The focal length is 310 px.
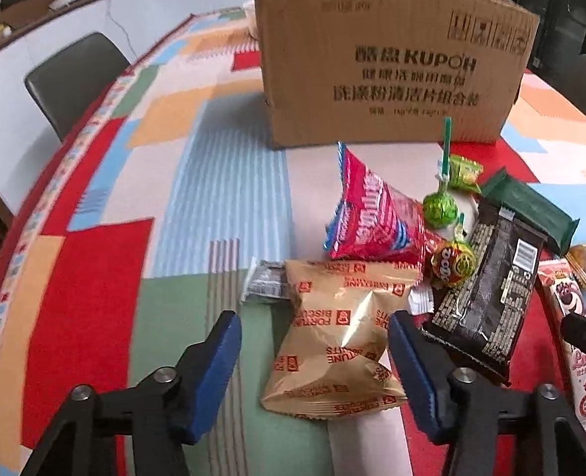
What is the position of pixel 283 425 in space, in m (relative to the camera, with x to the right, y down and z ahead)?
(-0.006, 0.091, 0.129)

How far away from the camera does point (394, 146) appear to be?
0.255 m

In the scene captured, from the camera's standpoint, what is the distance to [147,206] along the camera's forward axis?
230mm

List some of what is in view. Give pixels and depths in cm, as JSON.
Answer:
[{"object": "small grey packet", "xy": [266, 281], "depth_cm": 16.2}, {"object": "gold biscuit bag", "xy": [338, 338], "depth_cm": 11.4}, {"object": "pink candy bag", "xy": [377, 219], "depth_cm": 13.5}]

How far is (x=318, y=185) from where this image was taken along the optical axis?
0.229 metres

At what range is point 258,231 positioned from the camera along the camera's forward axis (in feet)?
0.671

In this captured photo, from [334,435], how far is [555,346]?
14.9cm

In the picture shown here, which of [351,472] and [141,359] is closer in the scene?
[351,472]

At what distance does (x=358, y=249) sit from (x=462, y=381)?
0.082 metres

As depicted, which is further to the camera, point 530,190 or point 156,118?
point 156,118

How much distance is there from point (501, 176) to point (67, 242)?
382 millimetres

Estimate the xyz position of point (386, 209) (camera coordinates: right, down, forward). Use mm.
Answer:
(43, -13, 137)

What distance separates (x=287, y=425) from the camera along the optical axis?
0.421 feet

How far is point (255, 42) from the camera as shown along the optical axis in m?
0.502

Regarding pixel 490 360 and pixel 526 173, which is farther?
pixel 526 173

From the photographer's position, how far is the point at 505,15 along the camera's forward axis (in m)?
0.143

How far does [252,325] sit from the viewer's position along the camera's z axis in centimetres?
16.3

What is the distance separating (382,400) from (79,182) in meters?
0.333
